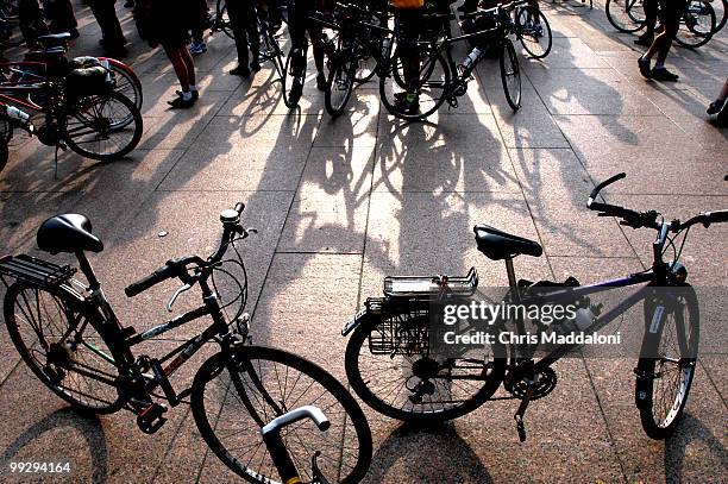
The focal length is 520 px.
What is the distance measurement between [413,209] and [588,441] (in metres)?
2.47

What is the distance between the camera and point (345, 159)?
555 cm

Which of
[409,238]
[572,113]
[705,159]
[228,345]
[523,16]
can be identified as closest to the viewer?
[228,345]

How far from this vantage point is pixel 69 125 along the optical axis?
18.4ft

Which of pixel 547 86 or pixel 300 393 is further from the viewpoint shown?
pixel 547 86

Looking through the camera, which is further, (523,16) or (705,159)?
(523,16)

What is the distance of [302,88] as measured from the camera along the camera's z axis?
23.1 feet

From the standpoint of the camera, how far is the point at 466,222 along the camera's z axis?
175 inches

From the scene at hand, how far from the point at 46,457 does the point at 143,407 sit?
0.65 meters

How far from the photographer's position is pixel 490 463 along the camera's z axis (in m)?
2.63

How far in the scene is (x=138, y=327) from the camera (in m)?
3.53

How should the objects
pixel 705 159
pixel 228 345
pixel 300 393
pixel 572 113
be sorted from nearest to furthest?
pixel 228 345 < pixel 300 393 < pixel 705 159 < pixel 572 113

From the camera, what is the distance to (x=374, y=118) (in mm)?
6480

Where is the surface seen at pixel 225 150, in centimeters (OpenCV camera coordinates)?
(-155, -103, 583)

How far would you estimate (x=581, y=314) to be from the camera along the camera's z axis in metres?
2.37

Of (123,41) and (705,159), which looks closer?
(705,159)

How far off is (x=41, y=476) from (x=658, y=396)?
10.8 ft

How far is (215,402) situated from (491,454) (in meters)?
1.52

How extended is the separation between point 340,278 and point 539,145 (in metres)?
3.08

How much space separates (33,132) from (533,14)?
7347 millimetres

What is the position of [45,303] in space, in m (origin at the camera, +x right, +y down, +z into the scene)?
(-1.87, 0.36, 3.06)

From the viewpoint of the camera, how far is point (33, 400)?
304cm

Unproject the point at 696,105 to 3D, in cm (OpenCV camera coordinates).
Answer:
(421, -173, 658)
